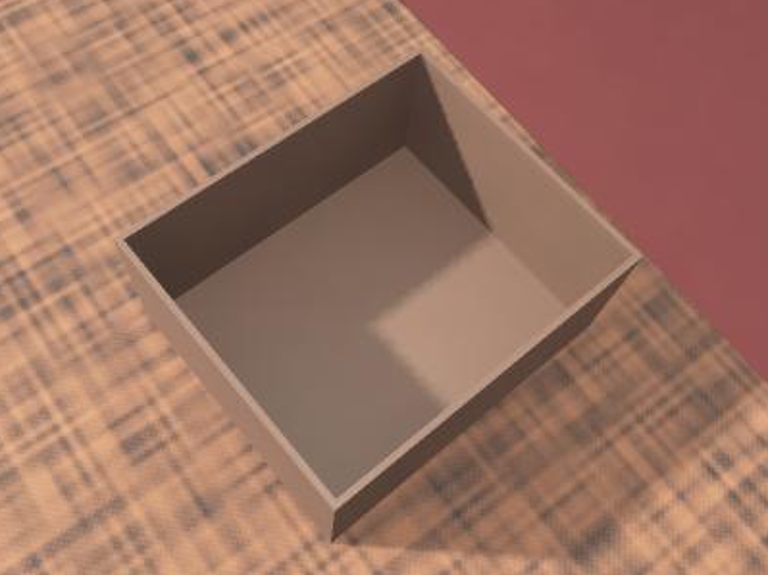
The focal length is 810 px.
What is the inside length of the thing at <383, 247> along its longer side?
0.103 m
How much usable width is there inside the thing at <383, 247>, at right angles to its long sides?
0.087 m
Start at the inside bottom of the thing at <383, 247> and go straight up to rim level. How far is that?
0.046 m
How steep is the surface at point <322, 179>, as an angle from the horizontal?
90 deg
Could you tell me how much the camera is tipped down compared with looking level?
63 deg
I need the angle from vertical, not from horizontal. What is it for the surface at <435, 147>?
0 deg
